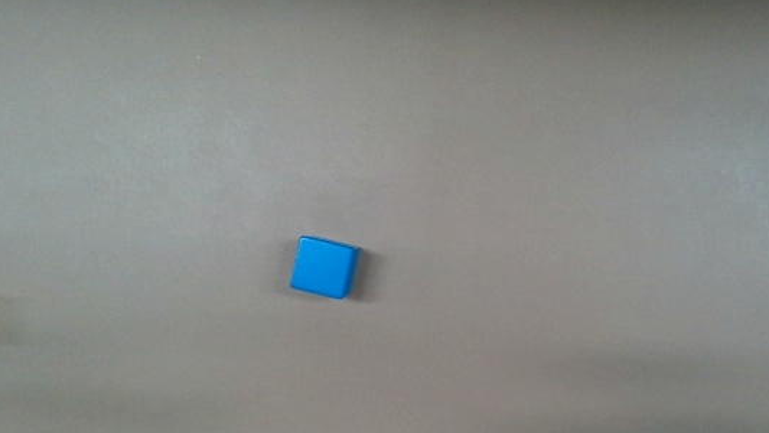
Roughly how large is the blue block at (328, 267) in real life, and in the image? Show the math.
Actual span ≈ 5.4 cm
Edges: (296, 260), (353, 274)
Span in the image = √((353 − 296)² + (274 − 260)²) = 59 px
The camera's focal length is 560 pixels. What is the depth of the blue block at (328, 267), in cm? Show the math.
Distance from the camera = focal length × actual span / span in the image = 560 × 5.4 / 59 = 51.3 cm
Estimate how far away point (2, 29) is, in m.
0.54
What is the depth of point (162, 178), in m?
0.55
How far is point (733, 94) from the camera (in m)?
0.52
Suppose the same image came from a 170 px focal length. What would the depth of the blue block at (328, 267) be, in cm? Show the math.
Distance from the camera = focal length × actual span / span in the image = 170 × 5.4 / 59 = 15.6 cm
